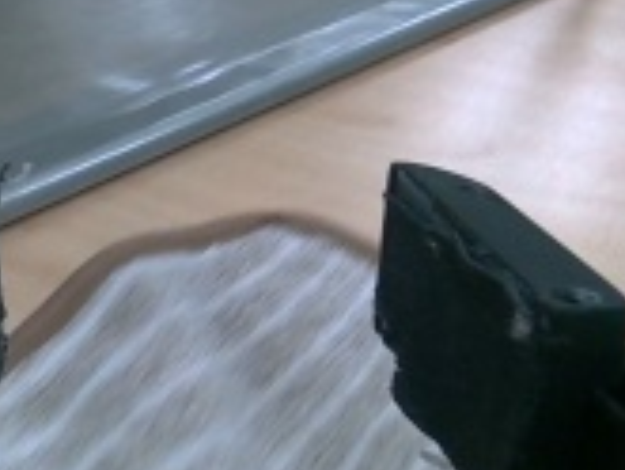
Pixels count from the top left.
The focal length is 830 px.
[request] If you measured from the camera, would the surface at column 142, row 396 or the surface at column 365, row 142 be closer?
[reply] The surface at column 142, row 396
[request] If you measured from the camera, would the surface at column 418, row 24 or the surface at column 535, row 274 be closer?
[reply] The surface at column 535, row 274
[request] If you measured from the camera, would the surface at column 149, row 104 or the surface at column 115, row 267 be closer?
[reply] The surface at column 115, row 267
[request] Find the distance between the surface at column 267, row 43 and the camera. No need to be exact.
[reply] Approx. 312mm
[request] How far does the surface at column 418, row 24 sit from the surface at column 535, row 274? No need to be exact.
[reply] Approx. 269mm
